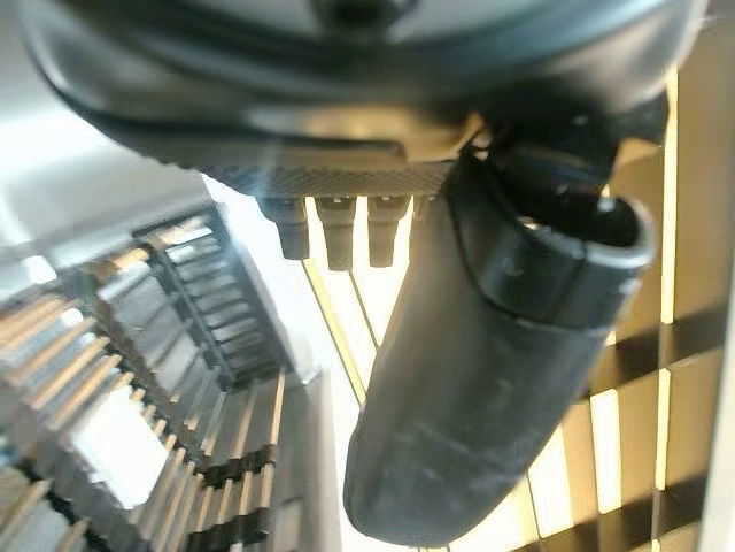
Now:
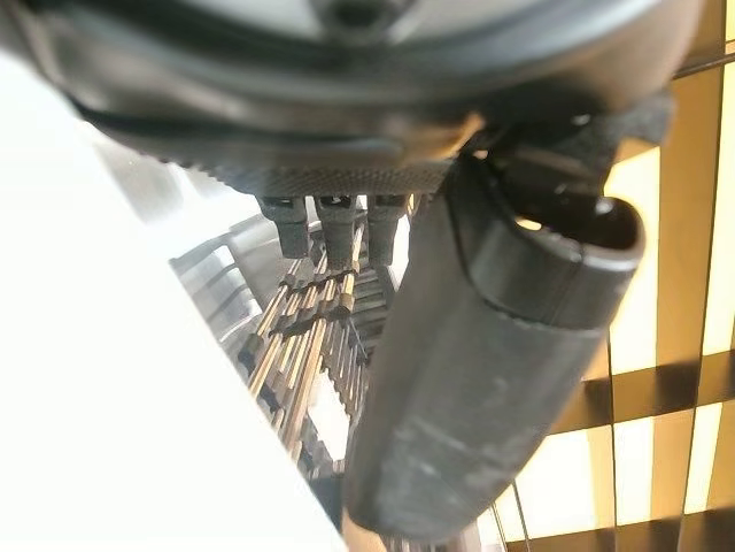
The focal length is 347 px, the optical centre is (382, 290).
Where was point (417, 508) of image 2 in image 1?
moved
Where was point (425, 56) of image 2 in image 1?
moved
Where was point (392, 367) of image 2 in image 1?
on the gripper
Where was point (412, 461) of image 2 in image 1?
moved
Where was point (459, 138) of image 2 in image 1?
on the gripper
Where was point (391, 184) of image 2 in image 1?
on the gripper
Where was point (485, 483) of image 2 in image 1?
on the gripper
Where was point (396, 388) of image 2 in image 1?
on the gripper
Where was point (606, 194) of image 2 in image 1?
on the gripper
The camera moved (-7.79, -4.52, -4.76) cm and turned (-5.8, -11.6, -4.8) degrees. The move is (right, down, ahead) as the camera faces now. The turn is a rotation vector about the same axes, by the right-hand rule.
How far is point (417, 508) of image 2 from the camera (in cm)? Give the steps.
Match in image 1: it moved, so can't triangulate
Depth by eye: about 7.6 cm
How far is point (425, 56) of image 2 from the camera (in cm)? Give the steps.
Match in image 1: it moved, so can't triangulate
Depth by eye: about 4.2 cm
